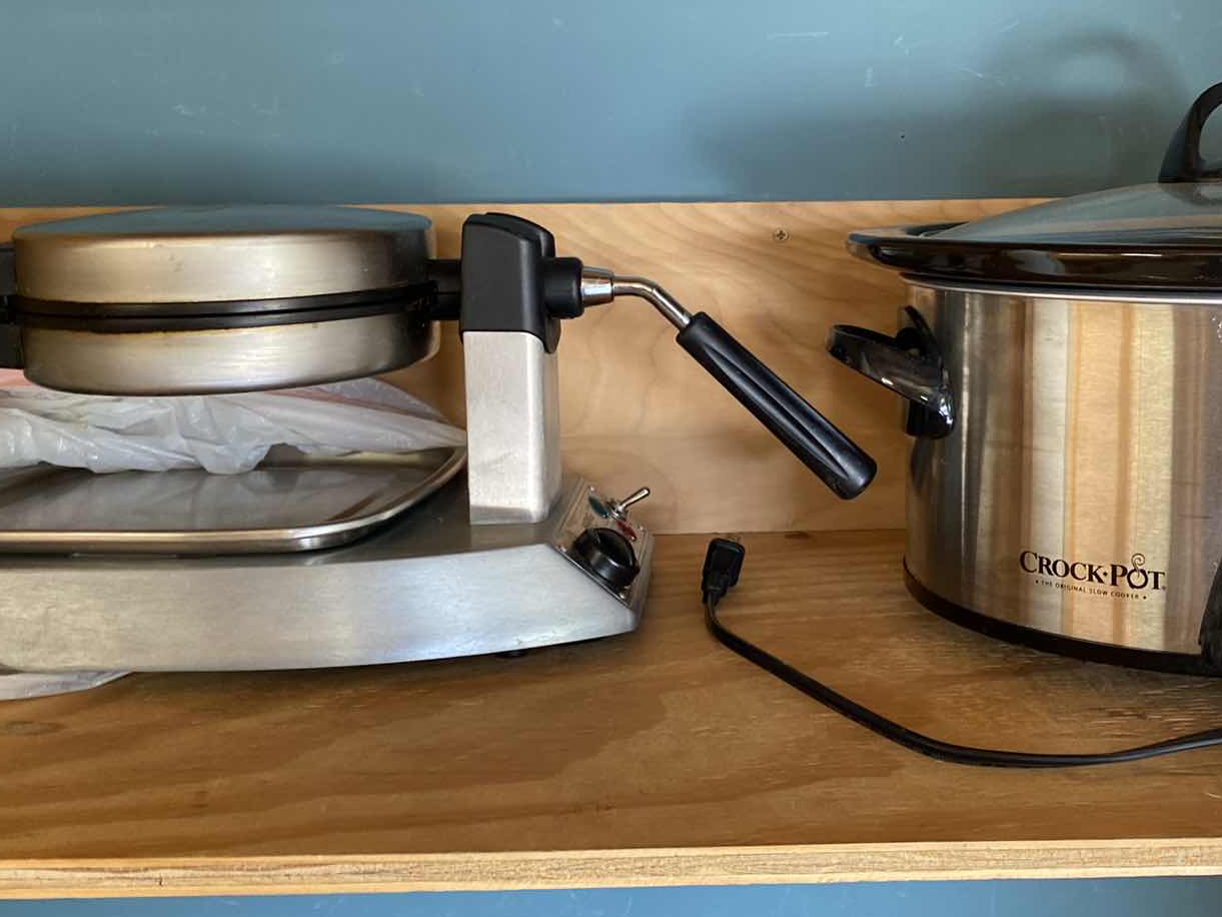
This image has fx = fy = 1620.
The distance from the camera to the white plastic bag near (177, 425) is 84.3 cm.
The distance between the camera and the black power cord near (1007, 758) comes out to 60.8 cm.
distance from the black power cord near (1007, 758) to the metal drip tray near (158, 507) is roughly 40.9 cm
Measured from the camera, the spot at (1078, 337) is 65.5 cm away.
The metal drip tray near (158, 507) and the waffle maker lid near (219, 296) differ in depth, and the closer of them is the waffle maker lid.
From the viewpoint of this photo, the spot at (98, 685) is 70.0 cm away.
Along the camera's viewing axis, the spot at (814, 168) is 91.8 cm out.
